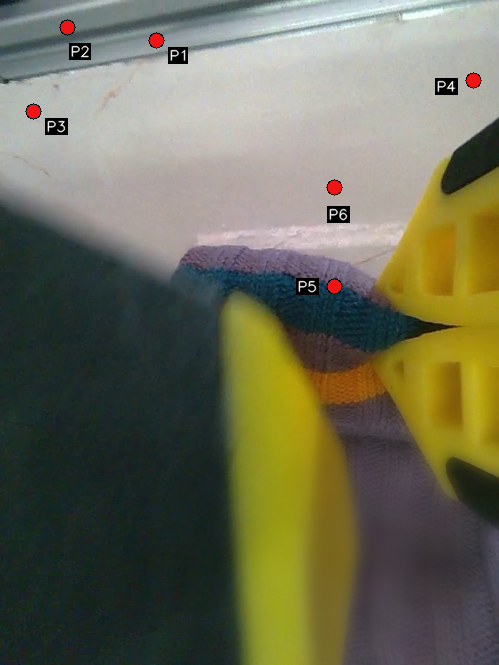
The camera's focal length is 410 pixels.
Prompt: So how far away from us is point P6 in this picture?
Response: approx. 5 inches

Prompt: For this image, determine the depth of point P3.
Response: approx. 7 inches

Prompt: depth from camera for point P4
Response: approx. 5 inches

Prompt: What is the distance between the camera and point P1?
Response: approx. 6 inches

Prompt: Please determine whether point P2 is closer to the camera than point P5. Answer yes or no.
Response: no

